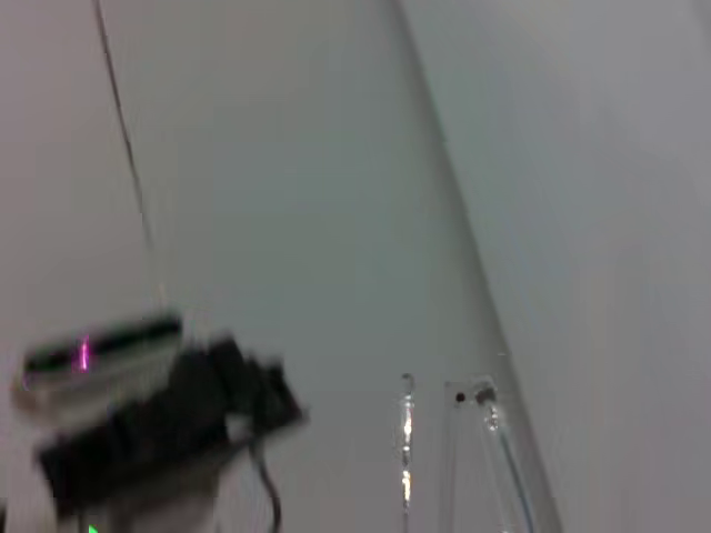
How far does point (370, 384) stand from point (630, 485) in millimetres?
275

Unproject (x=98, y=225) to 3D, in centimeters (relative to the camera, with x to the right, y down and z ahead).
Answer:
(-27.8, -4.5, 71.2)

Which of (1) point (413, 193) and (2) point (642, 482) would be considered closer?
(2) point (642, 482)

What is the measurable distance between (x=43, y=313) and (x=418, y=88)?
49.2 centimetres

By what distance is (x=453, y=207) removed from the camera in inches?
30.92

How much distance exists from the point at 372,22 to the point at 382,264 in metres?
0.335

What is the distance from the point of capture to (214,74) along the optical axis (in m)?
0.800

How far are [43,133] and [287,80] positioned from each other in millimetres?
279

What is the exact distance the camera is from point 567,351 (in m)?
0.635

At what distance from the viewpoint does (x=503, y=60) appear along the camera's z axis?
640mm

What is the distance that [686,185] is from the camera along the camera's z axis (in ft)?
1.596

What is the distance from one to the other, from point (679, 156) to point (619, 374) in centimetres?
19.9

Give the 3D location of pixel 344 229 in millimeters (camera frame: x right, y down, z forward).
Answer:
(-21, -45, 772)

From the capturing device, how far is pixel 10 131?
2.357 feet

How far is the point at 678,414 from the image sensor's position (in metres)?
0.540

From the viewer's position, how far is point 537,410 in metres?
0.704

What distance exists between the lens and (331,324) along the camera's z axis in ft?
2.441

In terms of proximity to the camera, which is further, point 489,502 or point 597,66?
point 489,502

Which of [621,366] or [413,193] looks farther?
[413,193]

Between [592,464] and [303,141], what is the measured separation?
1.527 feet

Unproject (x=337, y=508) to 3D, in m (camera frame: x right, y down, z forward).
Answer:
(-0.027, 0.250, 0.705)
